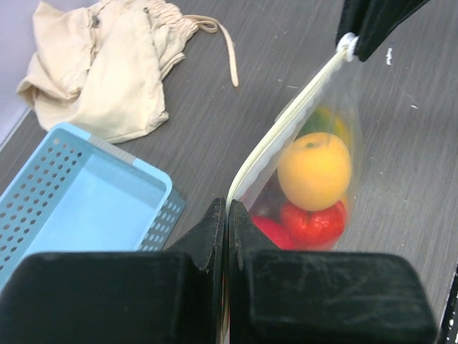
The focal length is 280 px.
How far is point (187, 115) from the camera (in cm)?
45.1
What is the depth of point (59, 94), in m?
0.45
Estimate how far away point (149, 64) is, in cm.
45.0
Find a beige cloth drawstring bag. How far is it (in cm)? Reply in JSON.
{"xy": [102, 60], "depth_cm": 44.8}
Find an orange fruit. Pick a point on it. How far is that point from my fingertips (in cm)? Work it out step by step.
Where the fingertips would meet: pixel (224, 205), depth ~ 14.9 cm
Orange fruit: pixel (313, 170), depth ~ 22.1 cm
Forward = object depth - fingertip depth = 22.1 - 14.9 = 7.2 cm
Right of the fingertips ~ 6.9 cm
Down from the fingertips ~ -1.9 cm
Distance = sqrt(forward**2 + right**2 + down**2) = sqrt(7.2**2 + 6.9**2 + (-1.9)**2) = 10.2 cm
